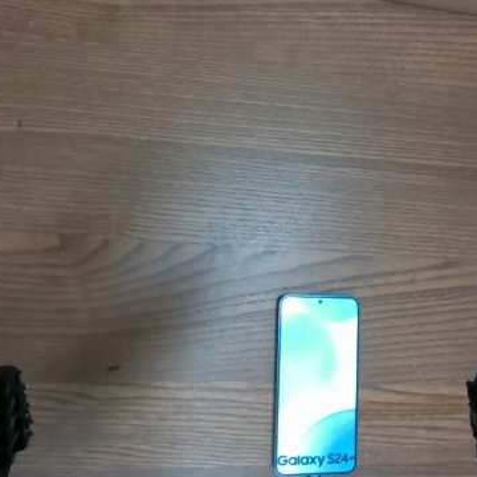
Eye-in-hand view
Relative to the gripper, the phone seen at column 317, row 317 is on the right.
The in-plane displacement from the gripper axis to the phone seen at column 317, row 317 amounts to 7.1 cm to the right and 15.9 cm down.
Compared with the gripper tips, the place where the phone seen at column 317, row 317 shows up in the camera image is higher.
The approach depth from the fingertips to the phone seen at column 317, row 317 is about 24.3 cm.
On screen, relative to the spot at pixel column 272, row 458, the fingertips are higher.
